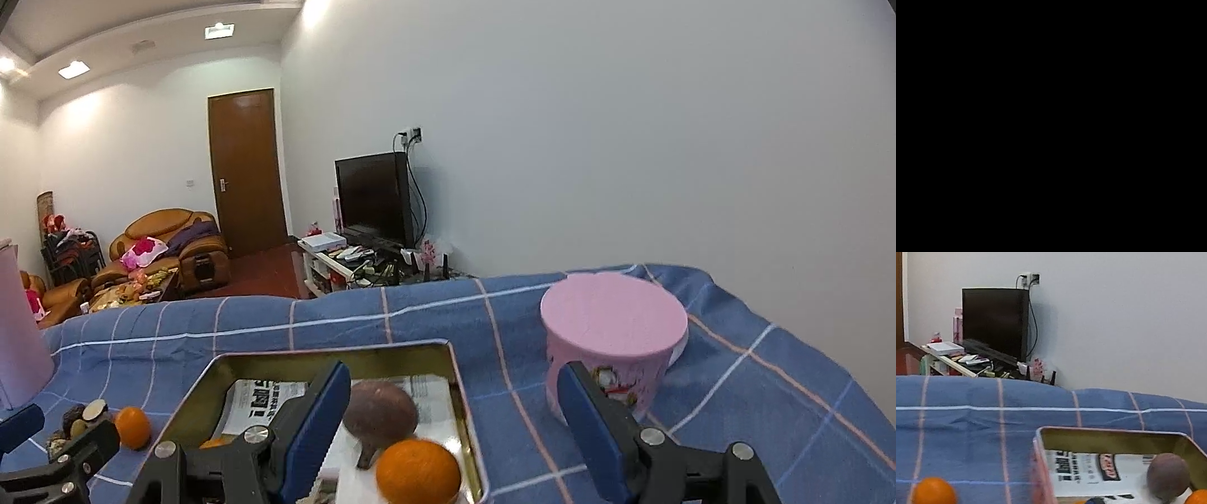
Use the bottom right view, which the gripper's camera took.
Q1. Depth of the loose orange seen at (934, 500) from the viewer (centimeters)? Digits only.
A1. 16.4

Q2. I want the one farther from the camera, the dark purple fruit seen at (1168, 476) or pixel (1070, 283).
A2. pixel (1070, 283)

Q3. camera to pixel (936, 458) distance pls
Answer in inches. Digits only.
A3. 9.3

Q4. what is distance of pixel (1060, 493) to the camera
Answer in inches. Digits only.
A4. 9.0

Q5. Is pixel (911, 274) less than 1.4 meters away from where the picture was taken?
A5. No.

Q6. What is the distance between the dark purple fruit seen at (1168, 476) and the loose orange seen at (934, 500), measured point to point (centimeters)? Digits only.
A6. 21.5

